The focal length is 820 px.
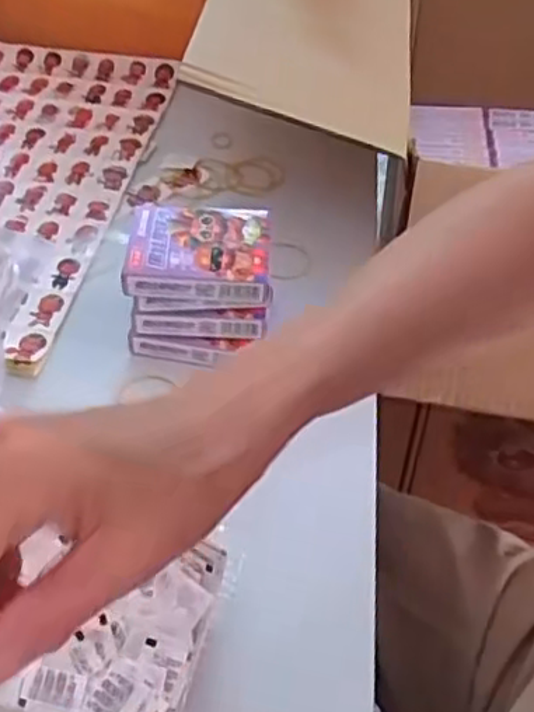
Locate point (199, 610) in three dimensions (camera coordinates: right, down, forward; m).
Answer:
(-0.037, 0.137, 0.440)

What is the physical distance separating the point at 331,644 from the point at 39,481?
0.40 m

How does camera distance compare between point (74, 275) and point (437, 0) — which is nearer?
point (74, 275)

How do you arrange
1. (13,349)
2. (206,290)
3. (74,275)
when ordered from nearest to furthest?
(206,290) < (13,349) < (74,275)

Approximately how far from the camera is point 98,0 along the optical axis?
79.0 centimetres

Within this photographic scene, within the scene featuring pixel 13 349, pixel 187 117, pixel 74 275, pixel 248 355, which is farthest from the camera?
pixel 187 117

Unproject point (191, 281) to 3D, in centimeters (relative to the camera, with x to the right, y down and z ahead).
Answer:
(-4.8, -4.7, 51.3)

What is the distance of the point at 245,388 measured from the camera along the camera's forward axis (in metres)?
0.29

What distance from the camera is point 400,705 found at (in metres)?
0.59

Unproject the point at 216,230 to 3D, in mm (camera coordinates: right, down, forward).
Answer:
(-34, -83, 539)

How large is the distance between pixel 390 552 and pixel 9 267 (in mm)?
369

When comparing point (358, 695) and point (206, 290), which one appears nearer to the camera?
point (206, 290)

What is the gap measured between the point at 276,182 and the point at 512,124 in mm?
352

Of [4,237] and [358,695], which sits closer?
[358,695]

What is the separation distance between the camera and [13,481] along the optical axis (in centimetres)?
24.2

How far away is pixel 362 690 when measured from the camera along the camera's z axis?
587 mm

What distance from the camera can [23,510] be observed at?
0.796 feet

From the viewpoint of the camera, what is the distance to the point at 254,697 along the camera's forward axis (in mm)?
571

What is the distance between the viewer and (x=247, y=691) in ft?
1.87

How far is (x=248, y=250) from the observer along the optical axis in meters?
0.53

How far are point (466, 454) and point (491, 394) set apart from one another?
0.31m

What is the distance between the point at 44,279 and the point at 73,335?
70 millimetres

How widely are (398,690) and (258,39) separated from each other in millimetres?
527
